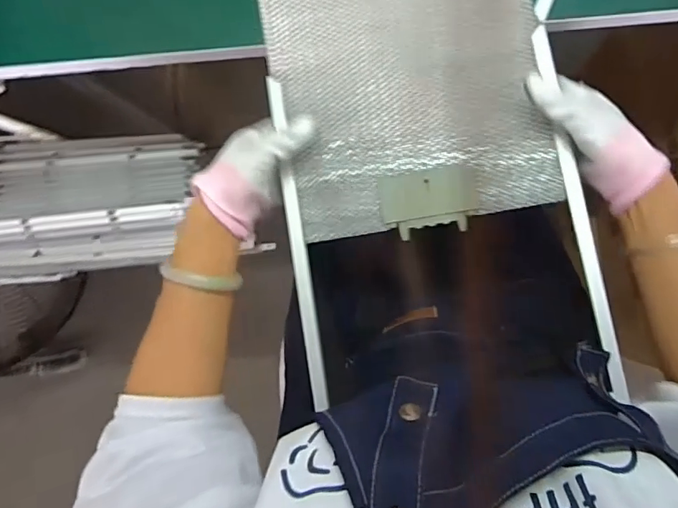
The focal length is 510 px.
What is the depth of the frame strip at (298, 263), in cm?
45.7
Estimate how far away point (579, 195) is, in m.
0.433
